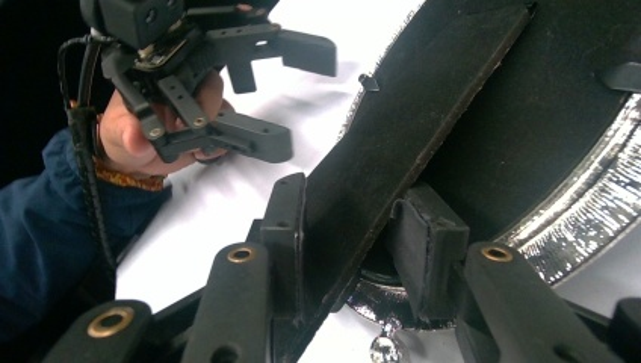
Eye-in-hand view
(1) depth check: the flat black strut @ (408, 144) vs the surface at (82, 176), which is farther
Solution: the surface at (82, 176)
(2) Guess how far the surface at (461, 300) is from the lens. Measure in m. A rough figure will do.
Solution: 0.06 m
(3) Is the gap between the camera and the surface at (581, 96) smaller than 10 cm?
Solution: yes
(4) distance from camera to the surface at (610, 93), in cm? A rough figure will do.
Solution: 7 cm
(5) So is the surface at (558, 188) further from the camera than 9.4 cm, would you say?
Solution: no
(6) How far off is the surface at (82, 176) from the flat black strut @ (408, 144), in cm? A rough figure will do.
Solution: 25 cm
